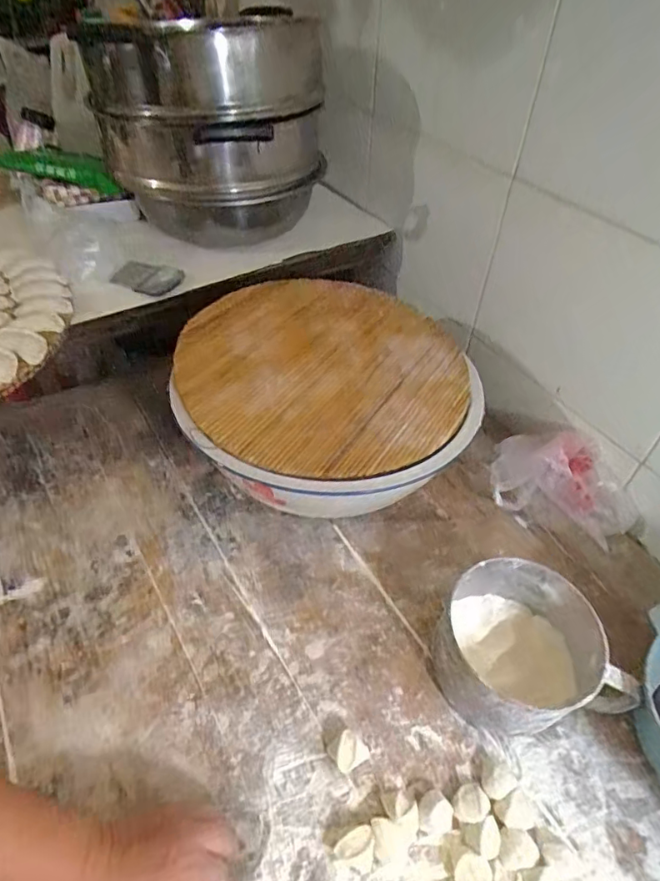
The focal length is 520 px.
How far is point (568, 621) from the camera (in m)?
0.475
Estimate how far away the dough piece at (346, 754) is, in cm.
47.8
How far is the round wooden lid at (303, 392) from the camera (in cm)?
65.6
